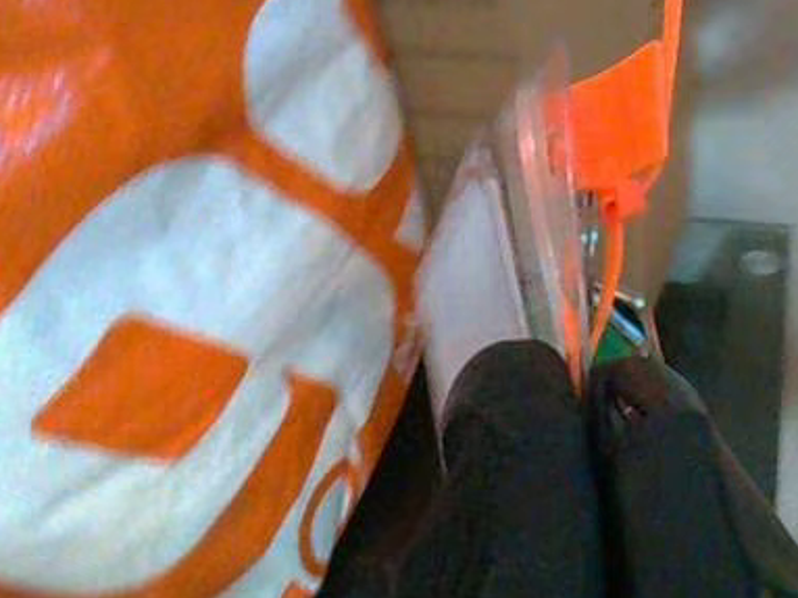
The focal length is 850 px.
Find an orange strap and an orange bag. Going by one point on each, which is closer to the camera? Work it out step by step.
Orange strap: pixel (615, 146), depth ≈ 11.7 cm
Orange bag: pixel (130, 219), depth ≈ 28.6 cm
Depths: 11.7 < 28.6
Closer to the camera: orange strap
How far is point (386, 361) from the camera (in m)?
0.446
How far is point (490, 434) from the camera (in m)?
0.075
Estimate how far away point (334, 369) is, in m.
0.395
